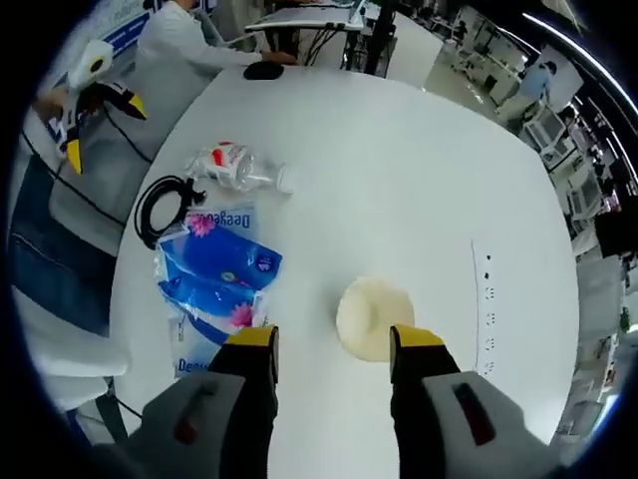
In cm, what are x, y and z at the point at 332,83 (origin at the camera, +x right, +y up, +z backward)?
(0.7, 34.8, -39.9)

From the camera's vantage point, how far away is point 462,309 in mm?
241

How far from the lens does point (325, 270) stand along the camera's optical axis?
0.243 meters

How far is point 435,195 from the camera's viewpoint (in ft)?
1.008

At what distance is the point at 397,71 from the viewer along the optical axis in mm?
1401

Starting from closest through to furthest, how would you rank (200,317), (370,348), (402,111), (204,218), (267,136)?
(370,348) → (200,317) → (204,218) → (267,136) → (402,111)

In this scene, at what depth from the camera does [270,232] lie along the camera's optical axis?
25.2 cm

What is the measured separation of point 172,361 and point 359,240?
294 millimetres

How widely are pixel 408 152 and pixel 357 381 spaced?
360mm

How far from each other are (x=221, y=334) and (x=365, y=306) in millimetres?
156

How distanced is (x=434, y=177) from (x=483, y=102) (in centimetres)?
359.5

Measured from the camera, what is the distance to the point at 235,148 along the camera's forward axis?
0.751 ft

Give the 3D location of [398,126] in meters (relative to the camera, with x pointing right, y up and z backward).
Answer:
(0.135, 0.211, -0.362)

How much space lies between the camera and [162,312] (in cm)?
19.3

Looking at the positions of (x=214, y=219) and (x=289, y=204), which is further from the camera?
(x=289, y=204)

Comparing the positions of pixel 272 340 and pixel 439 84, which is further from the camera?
pixel 439 84

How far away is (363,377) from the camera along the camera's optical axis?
199mm
